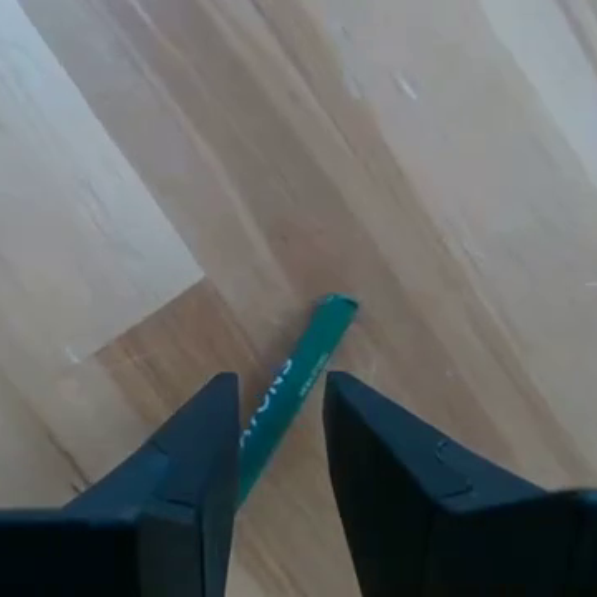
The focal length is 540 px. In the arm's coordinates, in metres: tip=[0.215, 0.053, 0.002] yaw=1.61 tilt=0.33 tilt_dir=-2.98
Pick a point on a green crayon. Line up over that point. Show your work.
Green crayon: pixel (291, 393)
Going straight down, the gripper lands at: (277, 377)
Error right in the image ≈ 0.003 m
Error up in the image ≈ -0.004 m
Image right, in the arm's axes = (cos(yaw), sin(yaw)) = (cos(1.61), sin(1.61)) = (-0.039, 0.999)
Image up, in the arm's axes = (-sin(yaw), cos(yaw)) = (-0.999, -0.039)
Move = error right × image right + error up × image up = 0.003 × (-0.039, 0.999) + (-0.004) × (-0.999, -0.039) = (0.004, 0.003) m
Target = tip + move = (0.215, 0.053) + (0.004, 0.003) = (0.219, 0.056) m
Distance to move = √(0.004² + 0.003²) = 0.005 m
Lined up to begin with (within 0.02 m)? 0.005 < 0.02, so yes
